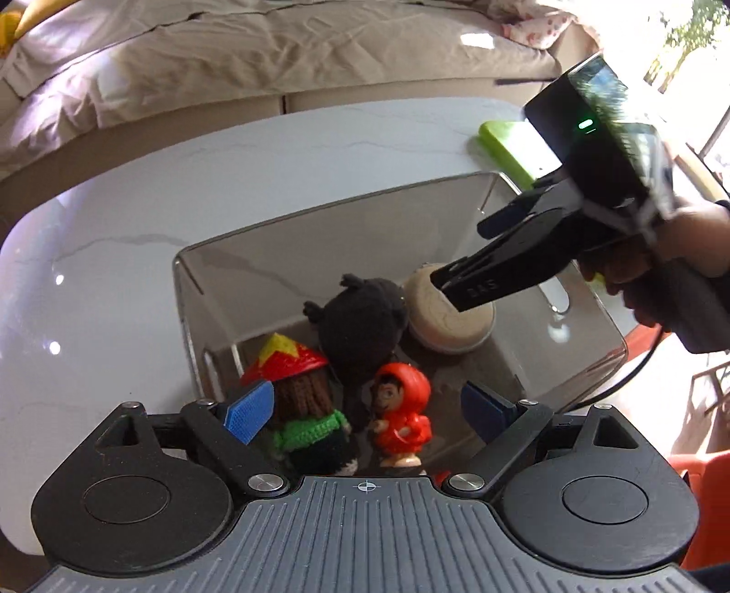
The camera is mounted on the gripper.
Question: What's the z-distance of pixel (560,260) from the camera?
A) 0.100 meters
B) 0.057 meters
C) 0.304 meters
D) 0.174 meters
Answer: D

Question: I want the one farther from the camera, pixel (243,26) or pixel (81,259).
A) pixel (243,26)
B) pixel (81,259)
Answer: A

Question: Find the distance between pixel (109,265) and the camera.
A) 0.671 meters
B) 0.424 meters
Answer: B

